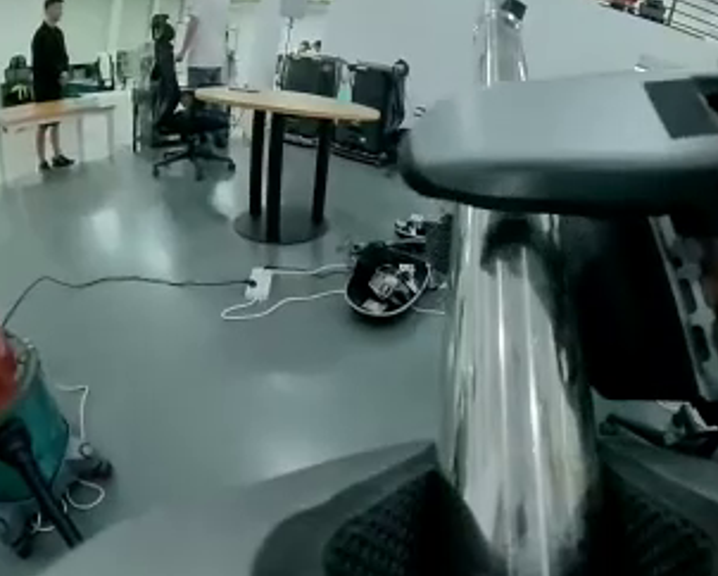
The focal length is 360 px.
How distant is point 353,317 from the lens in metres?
1.619

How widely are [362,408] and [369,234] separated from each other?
4.584ft

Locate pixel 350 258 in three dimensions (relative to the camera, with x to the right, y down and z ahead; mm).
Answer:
(-48, -164, 2084)

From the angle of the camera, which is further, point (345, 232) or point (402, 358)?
point (345, 232)

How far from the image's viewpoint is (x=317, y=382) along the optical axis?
1296 mm

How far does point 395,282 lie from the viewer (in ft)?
5.190

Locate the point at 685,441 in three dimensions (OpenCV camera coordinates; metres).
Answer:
(0.992, 0.543, 0.790)

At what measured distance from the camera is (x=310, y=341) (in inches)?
57.81

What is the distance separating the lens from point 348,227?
244.9 centimetres

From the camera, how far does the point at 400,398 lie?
1.240 metres

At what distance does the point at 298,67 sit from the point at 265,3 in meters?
0.879

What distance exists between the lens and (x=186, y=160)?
11.234ft

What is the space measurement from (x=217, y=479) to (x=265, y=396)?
1.036 feet

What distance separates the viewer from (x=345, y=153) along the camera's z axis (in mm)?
4165

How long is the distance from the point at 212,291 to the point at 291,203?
3.951 feet

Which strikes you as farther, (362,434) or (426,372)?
(426,372)

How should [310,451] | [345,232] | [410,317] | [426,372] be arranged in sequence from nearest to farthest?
[310,451] < [426,372] < [410,317] < [345,232]

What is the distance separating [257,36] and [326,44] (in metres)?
0.919

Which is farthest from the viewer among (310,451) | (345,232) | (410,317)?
(345,232)

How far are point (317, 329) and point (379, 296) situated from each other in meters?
0.290

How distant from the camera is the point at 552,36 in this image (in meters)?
2.982

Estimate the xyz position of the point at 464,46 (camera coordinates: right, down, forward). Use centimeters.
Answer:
(99.8, -276.0, 350.8)
